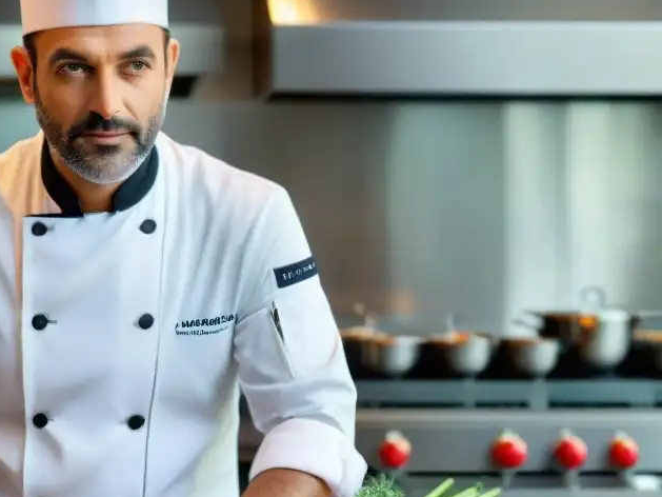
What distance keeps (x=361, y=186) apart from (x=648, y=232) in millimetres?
815

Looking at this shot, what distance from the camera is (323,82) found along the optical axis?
314 centimetres

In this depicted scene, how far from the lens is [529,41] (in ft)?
10.6

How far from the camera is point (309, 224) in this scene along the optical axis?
13.0ft

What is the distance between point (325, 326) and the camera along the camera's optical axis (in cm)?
223

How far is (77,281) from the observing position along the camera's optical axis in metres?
2.17

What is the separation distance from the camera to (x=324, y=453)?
2033mm

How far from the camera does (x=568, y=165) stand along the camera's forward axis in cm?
401

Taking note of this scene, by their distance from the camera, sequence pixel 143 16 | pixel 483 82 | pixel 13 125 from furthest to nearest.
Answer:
1. pixel 13 125
2. pixel 483 82
3. pixel 143 16

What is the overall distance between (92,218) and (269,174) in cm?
176

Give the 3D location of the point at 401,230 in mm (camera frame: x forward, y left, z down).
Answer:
(3988, -197, -51)

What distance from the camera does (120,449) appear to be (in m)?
2.20

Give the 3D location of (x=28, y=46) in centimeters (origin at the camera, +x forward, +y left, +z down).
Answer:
(206, 44, -29)

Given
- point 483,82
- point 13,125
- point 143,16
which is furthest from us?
point 13,125

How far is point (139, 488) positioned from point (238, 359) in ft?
0.84

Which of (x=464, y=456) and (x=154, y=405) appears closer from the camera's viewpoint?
(x=154, y=405)

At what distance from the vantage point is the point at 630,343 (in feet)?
12.3

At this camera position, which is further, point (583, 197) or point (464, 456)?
point (583, 197)

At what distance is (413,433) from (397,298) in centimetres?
74

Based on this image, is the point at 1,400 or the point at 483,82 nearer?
the point at 1,400

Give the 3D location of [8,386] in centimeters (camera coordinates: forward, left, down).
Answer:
(220, 51, 22)

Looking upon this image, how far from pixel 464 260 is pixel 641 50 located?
3.12 feet

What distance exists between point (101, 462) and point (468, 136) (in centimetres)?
206
